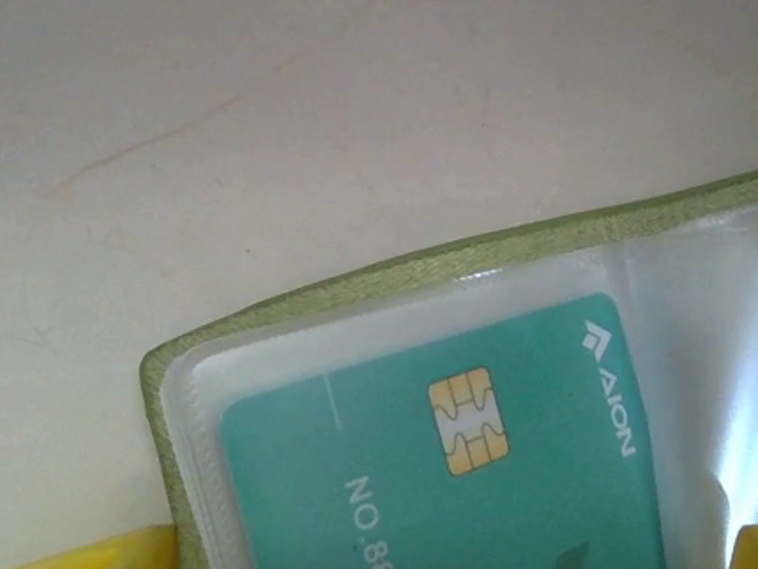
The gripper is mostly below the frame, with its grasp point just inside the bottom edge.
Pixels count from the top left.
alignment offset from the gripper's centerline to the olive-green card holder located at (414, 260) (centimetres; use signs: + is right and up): (-0.7, 3.4)
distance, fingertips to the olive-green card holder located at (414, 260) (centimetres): 4.3
